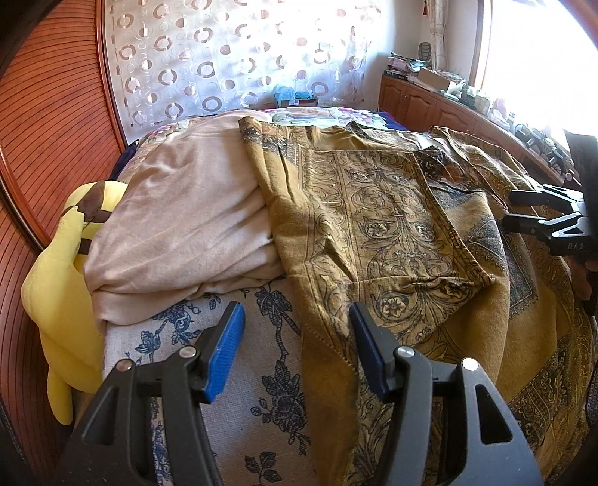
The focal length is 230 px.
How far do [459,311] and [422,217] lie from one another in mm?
89

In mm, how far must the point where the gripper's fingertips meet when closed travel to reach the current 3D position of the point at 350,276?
37

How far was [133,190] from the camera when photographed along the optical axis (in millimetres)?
156

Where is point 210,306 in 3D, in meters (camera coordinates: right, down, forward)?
(-0.051, 0.034, 0.126)

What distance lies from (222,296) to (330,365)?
74mm

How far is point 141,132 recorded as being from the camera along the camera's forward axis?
57.07 inches

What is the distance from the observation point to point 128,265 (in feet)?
0.367

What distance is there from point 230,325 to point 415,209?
169 mm

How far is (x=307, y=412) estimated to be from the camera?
0.292 feet

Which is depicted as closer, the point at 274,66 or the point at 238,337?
the point at 238,337

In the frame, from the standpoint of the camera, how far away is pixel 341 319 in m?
0.104

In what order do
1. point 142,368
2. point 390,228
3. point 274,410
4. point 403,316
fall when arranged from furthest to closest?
point 390,228 → point 403,316 → point 274,410 → point 142,368

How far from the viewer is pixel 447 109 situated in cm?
113.6

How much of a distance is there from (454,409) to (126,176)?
95.4 cm

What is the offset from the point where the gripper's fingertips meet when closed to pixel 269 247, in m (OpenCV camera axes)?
(-0.016, -0.035, 0.006)

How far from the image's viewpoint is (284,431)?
8.5 centimetres

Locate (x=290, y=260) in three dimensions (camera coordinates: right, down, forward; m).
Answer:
(-0.003, 0.006, 0.126)

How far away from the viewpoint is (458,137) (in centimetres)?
32.8

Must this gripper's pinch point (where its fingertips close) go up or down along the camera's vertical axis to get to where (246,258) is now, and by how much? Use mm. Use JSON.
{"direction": "up", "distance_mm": 29}

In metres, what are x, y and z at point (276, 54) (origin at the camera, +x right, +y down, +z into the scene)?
(-0.165, -1.545, 1.344)

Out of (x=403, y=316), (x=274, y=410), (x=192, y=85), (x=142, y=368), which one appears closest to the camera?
(x=142, y=368)

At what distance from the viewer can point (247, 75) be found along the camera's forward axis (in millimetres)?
1421

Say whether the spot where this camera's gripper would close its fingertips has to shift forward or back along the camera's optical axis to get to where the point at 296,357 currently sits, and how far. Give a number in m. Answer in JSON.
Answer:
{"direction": "back", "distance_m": 0.020}

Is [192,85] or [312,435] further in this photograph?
[192,85]

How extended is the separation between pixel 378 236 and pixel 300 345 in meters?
0.094

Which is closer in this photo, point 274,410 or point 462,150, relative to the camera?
point 274,410

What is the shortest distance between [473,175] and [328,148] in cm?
19.1
